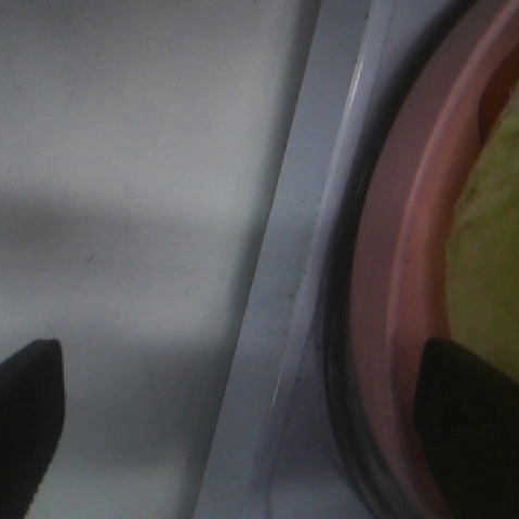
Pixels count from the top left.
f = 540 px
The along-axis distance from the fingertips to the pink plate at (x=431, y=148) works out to 1.2 inches.
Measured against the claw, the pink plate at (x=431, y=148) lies right.
